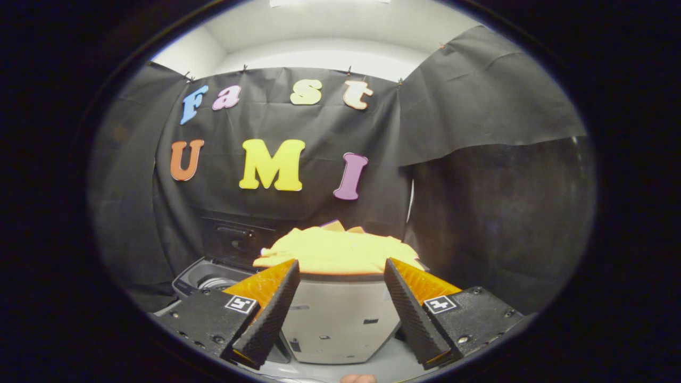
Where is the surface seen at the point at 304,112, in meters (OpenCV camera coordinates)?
(-0.234, -0.526, 0.850)

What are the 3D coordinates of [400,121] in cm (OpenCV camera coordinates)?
(34.8, -51.7, 94.8)

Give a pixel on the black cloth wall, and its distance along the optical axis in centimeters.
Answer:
(479,186), 48.2 centimeters

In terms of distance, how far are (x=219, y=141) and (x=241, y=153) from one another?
0.194 metres

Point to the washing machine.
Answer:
(205, 276)

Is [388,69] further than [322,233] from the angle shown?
Yes

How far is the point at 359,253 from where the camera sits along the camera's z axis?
377mm

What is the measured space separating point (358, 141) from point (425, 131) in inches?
14.72

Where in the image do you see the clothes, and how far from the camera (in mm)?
(337,250), 386 mm

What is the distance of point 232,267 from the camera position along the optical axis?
53.1 centimetres

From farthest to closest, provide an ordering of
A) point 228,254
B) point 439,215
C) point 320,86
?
1. point 320,86
2. point 439,215
3. point 228,254

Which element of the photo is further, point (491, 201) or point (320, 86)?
point (320, 86)

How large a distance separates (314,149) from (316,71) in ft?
2.198

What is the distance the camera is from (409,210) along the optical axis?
90.1cm

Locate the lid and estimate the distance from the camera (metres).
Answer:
[237, 239], 0.544 metres

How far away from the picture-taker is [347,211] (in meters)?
0.950

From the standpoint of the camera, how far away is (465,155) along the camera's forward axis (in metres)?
0.538

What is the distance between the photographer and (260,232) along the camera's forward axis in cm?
55.9

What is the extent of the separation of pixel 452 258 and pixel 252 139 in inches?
47.27

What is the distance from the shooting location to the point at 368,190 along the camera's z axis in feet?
3.111

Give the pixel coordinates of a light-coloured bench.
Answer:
(393, 367)

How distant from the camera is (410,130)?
0.847m
